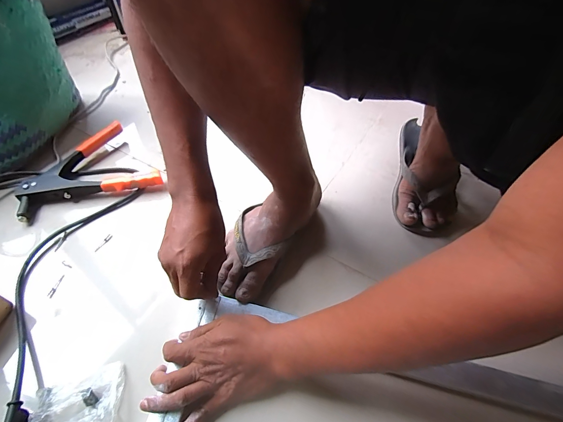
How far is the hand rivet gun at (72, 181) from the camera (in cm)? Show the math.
Edge pixels: (16, 216), (161, 174)
Actual size ≈ 28.6 cm
Apparent size = √((161 − 16)² + (216 − 174)²) = 151 px
Focal length ≈ 300 px
Distance = focal length × actual size ÷ apparent size = 300 × 28.6 ÷ 151 = 56.8 cm
